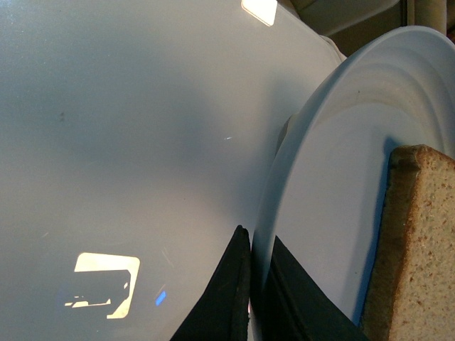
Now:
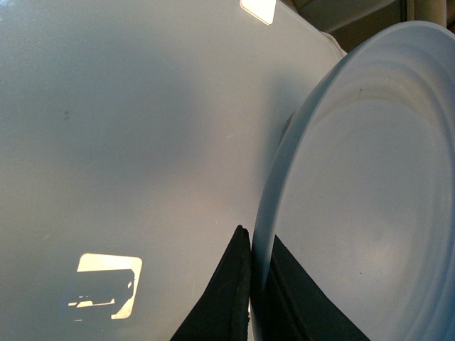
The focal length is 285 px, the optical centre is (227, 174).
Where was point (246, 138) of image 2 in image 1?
[244, 139]
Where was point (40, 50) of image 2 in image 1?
[38, 51]
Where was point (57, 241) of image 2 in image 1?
[52, 241]
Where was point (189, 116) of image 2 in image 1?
[186, 117]
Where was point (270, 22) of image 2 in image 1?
[271, 23]
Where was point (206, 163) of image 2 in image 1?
[203, 164]
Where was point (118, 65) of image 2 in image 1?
[115, 66]
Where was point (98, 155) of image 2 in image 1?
[95, 155]
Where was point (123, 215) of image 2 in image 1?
[119, 216]
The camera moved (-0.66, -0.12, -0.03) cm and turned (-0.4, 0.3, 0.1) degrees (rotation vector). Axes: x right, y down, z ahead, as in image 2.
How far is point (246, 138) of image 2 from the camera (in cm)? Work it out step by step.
In image 1: (244, 139)
Lens distortion: small
Corrected for the turn = (244, 139) rotated by (0.4, -0.3, -0.1) degrees = (242, 137)
Disparity in x = 242 − 246 = -4 px, too small to triangulate
Depth ≈ 47.1 cm
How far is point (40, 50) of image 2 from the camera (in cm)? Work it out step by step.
In image 1: (38, 51)
Lens distortion: small
Corrected for the turn = (38, 51) rotated by (0.4, -0.3, -0.1) degrees = (35, 49)
Disparity in x = 35 − 40 = -5 px, too small to triangulate
Depth ≈ 31.0 cm
